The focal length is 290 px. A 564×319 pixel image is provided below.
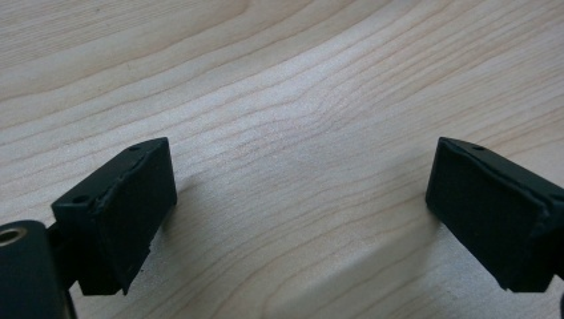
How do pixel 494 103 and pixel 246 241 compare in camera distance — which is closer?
pixel 246 241

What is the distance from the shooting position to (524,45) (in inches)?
5.04

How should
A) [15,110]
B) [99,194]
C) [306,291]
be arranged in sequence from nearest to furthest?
1. [99,194]
2. [306,291]
3. [15,110]

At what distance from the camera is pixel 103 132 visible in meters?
0.110

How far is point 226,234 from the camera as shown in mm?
96

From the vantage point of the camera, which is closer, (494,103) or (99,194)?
(99,194)

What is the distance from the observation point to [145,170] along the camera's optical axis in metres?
0.074

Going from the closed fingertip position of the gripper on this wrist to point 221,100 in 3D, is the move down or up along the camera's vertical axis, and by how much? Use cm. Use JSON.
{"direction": "up", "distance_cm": 2.6}

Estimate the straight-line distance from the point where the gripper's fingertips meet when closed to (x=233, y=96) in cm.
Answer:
4.1

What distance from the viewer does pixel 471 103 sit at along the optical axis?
0.116m

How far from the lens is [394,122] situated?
0.112m

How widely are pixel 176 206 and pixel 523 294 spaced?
0.114 meters

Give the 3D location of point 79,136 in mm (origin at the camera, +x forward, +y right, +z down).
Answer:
(109, -77, -9)

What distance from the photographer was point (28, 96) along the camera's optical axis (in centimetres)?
11.5

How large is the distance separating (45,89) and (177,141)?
2.41 inches

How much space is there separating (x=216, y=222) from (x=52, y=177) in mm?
62

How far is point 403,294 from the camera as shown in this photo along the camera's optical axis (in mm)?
88

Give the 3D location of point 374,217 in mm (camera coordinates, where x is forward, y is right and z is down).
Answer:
(98, 31, 20)

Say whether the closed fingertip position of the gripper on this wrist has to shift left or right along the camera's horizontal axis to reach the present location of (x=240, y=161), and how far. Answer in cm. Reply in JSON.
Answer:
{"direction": "left", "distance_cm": 2.5}

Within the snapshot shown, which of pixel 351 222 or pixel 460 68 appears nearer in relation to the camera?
pixel 351 222

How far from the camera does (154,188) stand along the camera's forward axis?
7.8 cm

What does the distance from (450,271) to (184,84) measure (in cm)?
11.8

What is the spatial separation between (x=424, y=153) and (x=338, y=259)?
0.169ft

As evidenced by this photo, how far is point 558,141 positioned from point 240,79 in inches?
4.96

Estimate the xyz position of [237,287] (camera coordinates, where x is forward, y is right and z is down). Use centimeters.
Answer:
(9.0, -1.4, 4.0)

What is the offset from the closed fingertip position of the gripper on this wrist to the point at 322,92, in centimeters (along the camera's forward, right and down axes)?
(0.6, 0.7, -2.9)

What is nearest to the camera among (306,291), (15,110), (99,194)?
(99,194)
